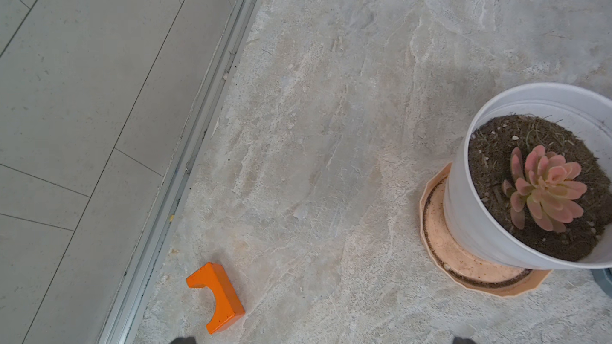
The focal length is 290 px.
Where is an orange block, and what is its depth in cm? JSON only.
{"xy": [211, 275], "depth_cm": 28.9}
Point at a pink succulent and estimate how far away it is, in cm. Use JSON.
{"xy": [546, 190], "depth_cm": 21.5}
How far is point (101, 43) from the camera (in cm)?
29.5
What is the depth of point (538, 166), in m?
0.219
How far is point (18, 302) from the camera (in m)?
0.264
